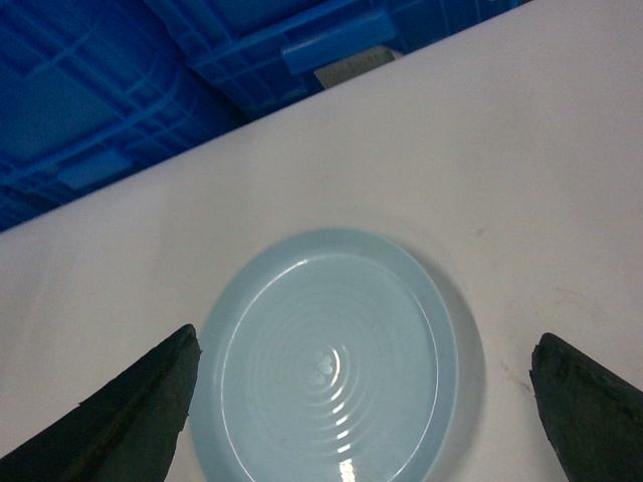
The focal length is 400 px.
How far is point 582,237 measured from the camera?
0.22m

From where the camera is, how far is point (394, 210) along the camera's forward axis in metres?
0.28

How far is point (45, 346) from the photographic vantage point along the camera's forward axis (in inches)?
16.03

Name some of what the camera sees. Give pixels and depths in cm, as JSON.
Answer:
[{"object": "blue tray", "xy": [332, 351], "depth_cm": 25.7}, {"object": "white desk", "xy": [482, 171], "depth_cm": 26.2}]

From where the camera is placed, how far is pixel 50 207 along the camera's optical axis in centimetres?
57.0

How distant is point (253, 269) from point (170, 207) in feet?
0.51

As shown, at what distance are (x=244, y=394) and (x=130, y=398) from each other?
0.21m

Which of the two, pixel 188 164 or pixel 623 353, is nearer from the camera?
pixel 623 353

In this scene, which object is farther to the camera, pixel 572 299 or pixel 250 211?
pixel 250 211

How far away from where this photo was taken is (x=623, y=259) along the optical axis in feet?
0.68

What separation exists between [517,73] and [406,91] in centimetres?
8.2

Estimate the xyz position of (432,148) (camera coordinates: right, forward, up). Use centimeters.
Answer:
(7.5, 28.9, 7.4)

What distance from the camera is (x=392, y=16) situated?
1.129ft

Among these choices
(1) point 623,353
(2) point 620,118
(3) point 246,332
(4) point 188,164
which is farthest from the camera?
(4) point 188,164

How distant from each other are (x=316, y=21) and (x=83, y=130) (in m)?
0.28

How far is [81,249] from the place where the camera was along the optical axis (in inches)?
17.65

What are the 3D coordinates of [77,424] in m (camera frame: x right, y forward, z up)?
(-0.042, 0.068, -0.029)

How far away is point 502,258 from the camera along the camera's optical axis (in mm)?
233
